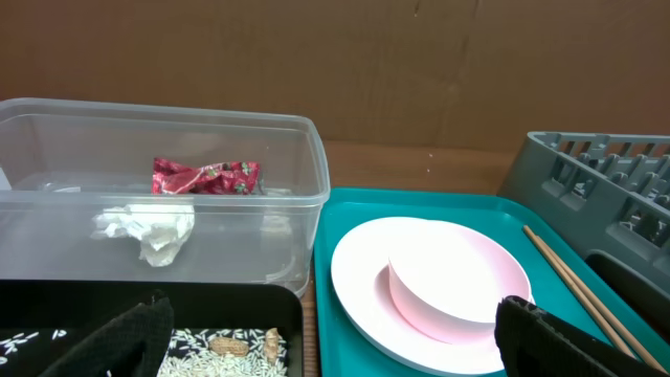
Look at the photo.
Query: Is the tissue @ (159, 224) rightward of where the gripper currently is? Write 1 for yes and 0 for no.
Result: 0
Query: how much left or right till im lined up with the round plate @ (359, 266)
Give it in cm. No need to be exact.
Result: Right by 2cm
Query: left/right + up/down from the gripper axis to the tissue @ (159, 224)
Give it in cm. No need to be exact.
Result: Left by 13cm, down by 6cm
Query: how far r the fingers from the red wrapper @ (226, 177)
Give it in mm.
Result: Roughly 304mm
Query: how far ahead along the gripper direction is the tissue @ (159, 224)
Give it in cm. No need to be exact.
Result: Roughly 14cm
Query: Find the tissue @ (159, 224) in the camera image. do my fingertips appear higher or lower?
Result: Lower
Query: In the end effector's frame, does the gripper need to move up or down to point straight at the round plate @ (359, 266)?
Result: Down
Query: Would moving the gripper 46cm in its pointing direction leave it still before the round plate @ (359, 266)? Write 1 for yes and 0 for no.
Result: 0
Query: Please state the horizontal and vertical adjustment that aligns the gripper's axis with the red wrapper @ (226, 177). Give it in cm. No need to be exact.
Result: Left by 12cm, down by 8cm
